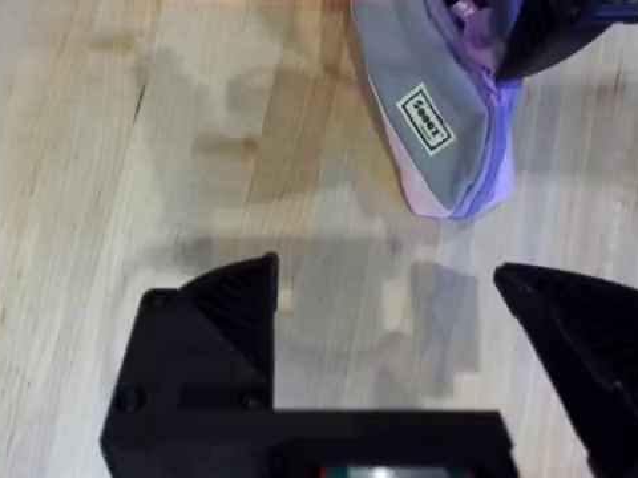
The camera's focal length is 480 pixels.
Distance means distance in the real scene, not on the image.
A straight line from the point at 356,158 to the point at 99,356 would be 8.8 in long.
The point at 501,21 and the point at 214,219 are 8.1 in apart.
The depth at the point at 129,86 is 13.4 in.
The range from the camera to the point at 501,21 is 10.1 in.
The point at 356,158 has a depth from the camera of 13.7 in.
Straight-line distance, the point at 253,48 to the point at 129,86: 3.7 in.
